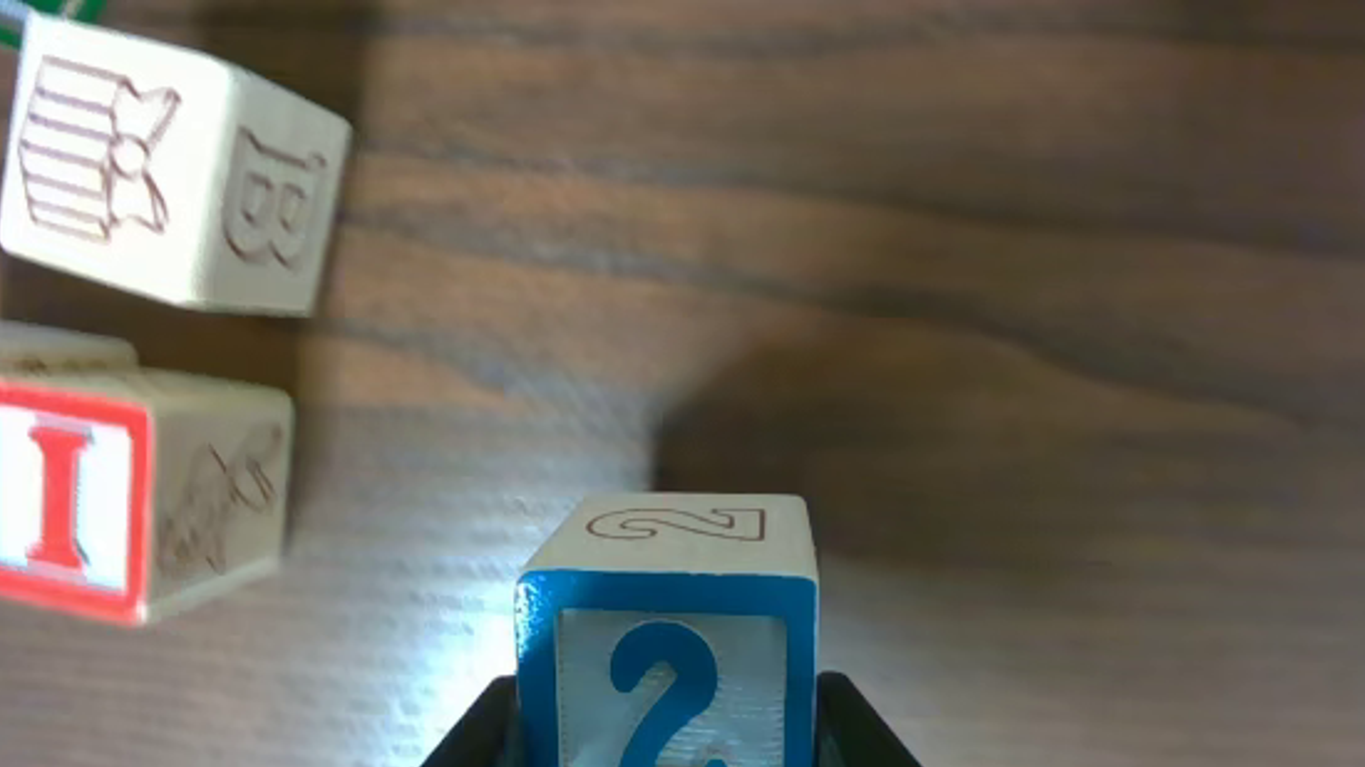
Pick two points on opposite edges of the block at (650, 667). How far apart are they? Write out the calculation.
Physical size ≈ 2.8 cm
Opposite edges: (519, 663), (812, 673)
Size in the image = √((812 − 519)² + (673 − 663)²) = 293 px
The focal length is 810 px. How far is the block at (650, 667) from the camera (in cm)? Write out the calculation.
Distance = focal length × physical size ÷ size in the image = 810 × 2.8 ÷ 293 = 7.7 cm
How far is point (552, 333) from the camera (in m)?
0.12
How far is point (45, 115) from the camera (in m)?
0.10
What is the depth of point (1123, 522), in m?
0.11
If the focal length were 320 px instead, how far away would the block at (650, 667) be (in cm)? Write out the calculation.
Distance = focal length × physical size ÷ size in the image = 320 × 2.8 ÷ 293 = 3.1 cm
